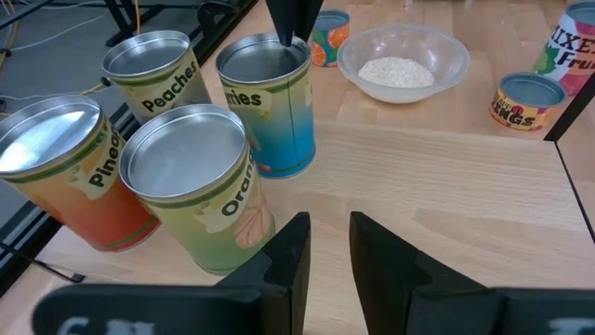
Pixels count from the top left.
Operator: Would pulling the pineapple-label can at (x=58, y=172) toward the orange-label can at (x=201, y=191) mean dragging it to the left in the image?
A. yes
B. no
Robot: B.
Operator: If the gripper moves left in the camera's view, relative to the peach-label can at (x=153, y=71) is it heading toward it or away from it?
A. away from it
B. toward it
Robot: B.
Operator: To widen the gap between the orange-label can at (x=201, y=191) and the pineapple-label can at (x=58, y=172) by nudging only the pineapple-label can at (x=58, y=172), which side of the pineapple-label can at (x=58, y=172) do you touch, right or left, in the camera's view?
A. right
B. left
Robot: A.
Operator: Which way should a wrist camera swing, left or right, to re-center its view from the peach-label can at (x=153, y=71) to the blue-labelled can at (x=278, y=116)?
A. left
B. right
Robot: B.
Operator: If pixels are streamed from the bottom row upward, does the peach-label can at (x=153, y=71) arrive before the orange-label can at (x=201, y=191)?
A. no
B. yes
Robot: A.
Operator: For a loop over y counting down from height-1 in top-left-origin pixel coordinates, which is reached first, the peach-label can at (x=153, y=71) or the orange-label can at (x=201, y=191)?
A. the peach-label can
B. the orange-label can
Robot: B.
